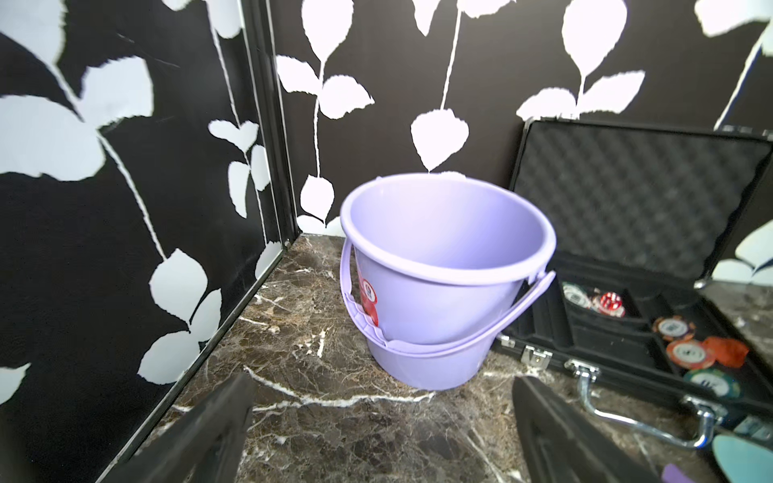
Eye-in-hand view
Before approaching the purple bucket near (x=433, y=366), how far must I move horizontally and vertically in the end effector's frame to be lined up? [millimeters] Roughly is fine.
To line the gripper up with the purple bucket near (x=433, y=366) in its own frame, it should move 53 mm to the right and 143 mm down.
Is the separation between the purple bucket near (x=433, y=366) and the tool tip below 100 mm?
No.
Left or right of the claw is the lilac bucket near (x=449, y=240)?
With the gripper as reference, the lilac bucket near (x=449, y=240) sits to the right.
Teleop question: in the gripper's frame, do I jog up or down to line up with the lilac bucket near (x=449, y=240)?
In the gripper frame, the vertical direction toward the lilac bucket near (x=449, y=240) is down.
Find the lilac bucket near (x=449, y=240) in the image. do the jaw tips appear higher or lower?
In the image, the jaw tips appear lower than the lilac bucket near (x=449, y=240).
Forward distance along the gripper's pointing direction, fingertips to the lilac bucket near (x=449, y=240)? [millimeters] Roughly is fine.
Counting only the direction the gripper points, the lilac bucket near (x=449, y=240) is ahead of the jaw tips by 269 mm.
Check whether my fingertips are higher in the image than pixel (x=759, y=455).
Yes.
